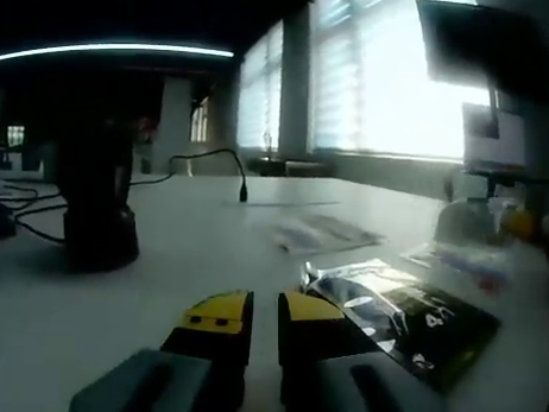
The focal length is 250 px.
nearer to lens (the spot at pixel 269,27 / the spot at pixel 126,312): the spot at pixel 126,312
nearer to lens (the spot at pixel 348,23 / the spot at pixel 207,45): the spot at pixel 348,23
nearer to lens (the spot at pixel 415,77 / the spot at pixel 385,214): the spot at pixel 385,214
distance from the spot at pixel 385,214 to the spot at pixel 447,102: 3.4 feet
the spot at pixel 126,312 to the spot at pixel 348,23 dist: 7.6 feet
